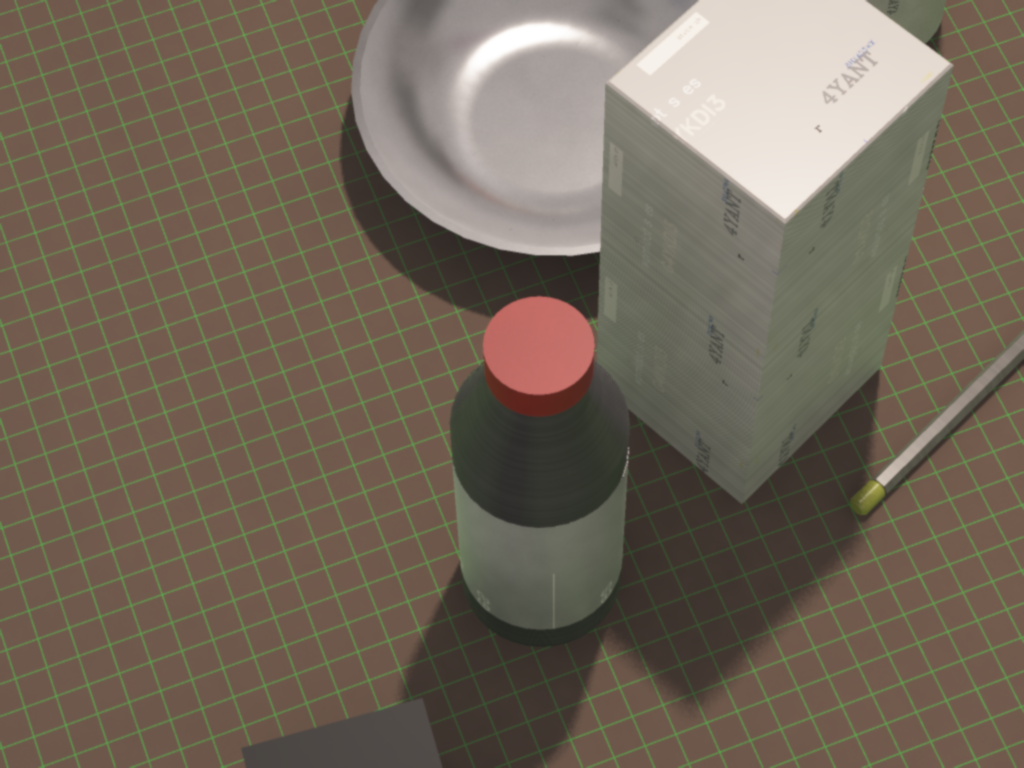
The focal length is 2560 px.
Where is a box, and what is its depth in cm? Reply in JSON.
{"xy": [759, 220], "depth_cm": 68.8}
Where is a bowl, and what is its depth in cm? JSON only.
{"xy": [499, 110], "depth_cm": 90.4}
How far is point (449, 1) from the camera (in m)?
0.911
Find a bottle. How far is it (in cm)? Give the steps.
Pixel: (540, 477)
Edges: (453, 472), (626, 472)
Apparent size = 626 − 453 = 173 px
True size ≈ 5.0 cm
Depth = focal length × true size ÷ apparent size = 2560 × 5.0 ÷ 173 = 74.0 cm
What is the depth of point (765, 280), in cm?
71.0
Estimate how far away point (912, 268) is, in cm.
87.6
